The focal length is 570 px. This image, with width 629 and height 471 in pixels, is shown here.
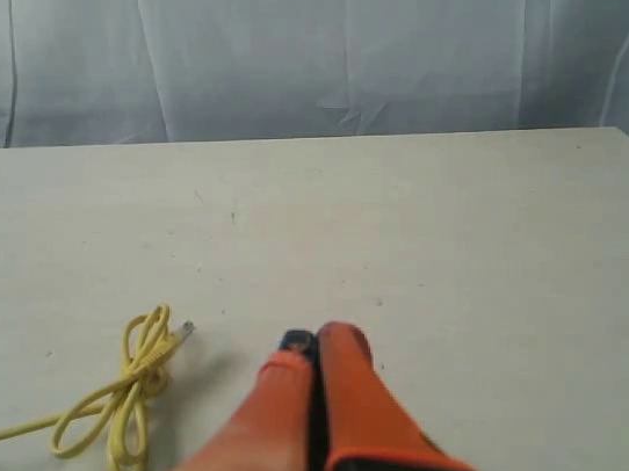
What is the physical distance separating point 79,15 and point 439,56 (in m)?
0.438

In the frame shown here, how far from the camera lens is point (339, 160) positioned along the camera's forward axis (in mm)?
626

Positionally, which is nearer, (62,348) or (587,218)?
(62,348)

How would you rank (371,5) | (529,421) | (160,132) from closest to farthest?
(529,421) → (371,5) → (160,132)

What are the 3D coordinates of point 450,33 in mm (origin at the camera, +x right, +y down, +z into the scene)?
(165, -245, 685)

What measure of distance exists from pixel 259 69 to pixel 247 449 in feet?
2.261

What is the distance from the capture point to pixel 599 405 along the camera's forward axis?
340 millimetres

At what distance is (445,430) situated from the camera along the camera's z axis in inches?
13.02

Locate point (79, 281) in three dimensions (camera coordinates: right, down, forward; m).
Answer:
(-0.188, 0.036, 0.465)

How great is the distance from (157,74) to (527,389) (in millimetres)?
582

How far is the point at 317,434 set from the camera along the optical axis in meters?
0.105

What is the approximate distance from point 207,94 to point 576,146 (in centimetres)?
45.0

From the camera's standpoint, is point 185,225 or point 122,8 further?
point 122,8

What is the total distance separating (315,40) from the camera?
696mm

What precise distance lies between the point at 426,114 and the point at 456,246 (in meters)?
0.315

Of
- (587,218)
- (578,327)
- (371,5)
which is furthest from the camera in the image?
(371,5)

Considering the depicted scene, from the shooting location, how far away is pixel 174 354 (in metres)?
0.390

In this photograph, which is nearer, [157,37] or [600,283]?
[600,283]

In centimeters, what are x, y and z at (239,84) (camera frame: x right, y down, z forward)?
(-9.6, -19.5, 73.1)

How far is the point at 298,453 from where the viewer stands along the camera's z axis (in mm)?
75

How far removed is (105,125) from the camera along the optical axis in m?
0.773

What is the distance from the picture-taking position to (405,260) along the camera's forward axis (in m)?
0.467

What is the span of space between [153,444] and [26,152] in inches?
18.79
